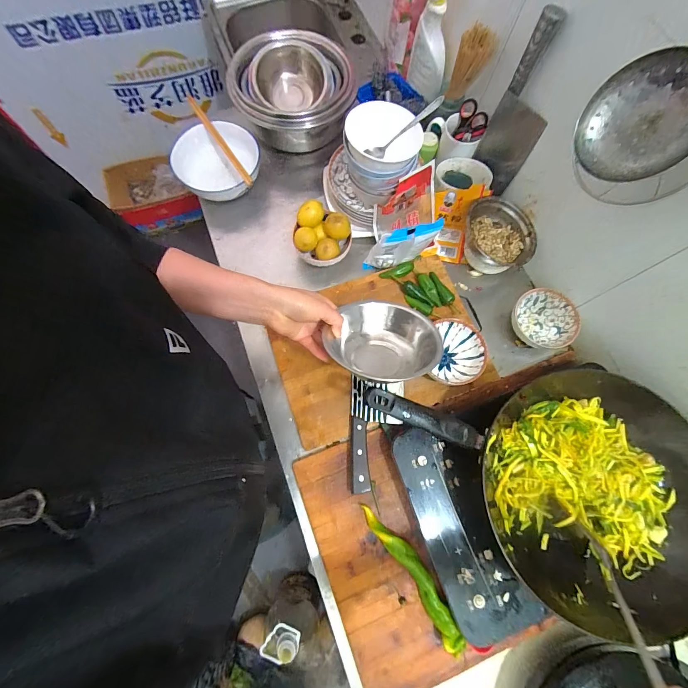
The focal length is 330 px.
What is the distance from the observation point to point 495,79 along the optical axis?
0.585m

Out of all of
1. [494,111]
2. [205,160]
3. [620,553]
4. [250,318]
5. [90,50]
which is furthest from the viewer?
[90,50]

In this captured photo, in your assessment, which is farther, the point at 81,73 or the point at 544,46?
the point at 81,73

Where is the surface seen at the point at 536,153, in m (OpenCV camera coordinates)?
(0.341, -0.337, 0.581)

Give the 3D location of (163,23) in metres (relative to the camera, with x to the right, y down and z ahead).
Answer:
(-0.574, -1.020, 1.042)

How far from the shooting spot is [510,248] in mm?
649

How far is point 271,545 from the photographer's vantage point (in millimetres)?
1281

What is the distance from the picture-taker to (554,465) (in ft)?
1.546

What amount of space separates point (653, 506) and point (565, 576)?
16.3 centimetres

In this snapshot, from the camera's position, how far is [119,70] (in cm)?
112.0

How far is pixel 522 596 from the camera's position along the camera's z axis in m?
0.467

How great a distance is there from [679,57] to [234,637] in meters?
1.605

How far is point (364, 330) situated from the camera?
1.553ft

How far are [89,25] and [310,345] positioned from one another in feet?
4.324

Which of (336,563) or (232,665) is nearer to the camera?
(336,563)

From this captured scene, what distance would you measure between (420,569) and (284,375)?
374 mm

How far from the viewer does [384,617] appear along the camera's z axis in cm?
49.6

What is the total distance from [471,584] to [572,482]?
8.09 inches

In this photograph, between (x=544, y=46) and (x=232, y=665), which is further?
(x=232, y=665)

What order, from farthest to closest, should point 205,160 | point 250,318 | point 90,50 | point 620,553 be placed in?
point 90,50 → point 205,160 → point 620,553 → point 250,318

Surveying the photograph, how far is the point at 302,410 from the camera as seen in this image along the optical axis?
1.907 ft

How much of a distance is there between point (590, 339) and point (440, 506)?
1.337 feet

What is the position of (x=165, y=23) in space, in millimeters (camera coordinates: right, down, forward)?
(-565, -1018, 1040)
